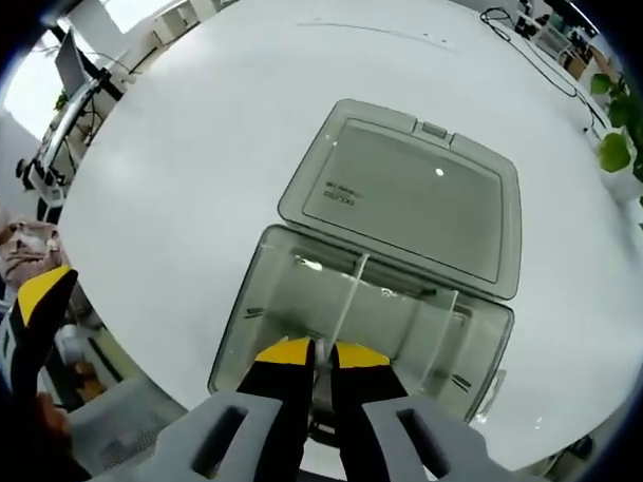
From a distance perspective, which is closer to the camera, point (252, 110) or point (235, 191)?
point (235, 191)

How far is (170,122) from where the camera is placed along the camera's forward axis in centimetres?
22.6

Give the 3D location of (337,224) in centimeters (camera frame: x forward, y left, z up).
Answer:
(13.1, -0.9, 1.0)

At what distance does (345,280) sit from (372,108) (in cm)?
13.5

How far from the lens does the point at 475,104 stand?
7.06 inches

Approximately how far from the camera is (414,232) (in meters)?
0.127

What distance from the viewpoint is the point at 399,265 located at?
11.5 cm

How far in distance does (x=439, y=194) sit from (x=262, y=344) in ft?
0.539

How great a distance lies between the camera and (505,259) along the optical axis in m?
0.112

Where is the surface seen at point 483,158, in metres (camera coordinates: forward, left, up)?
(0.134, -0.127, 0.065)

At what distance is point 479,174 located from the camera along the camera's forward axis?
0.435 ft

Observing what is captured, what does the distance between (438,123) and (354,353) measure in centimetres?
21.3

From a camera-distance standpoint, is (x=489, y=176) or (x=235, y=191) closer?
(x=489, y=176)

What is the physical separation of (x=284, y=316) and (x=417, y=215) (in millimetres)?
114

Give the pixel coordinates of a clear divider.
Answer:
(343,293)

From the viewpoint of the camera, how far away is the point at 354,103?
6.06 inches

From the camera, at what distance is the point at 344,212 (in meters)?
0.134

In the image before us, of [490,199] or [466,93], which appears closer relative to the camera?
[490,199]

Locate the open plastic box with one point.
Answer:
[235,336]
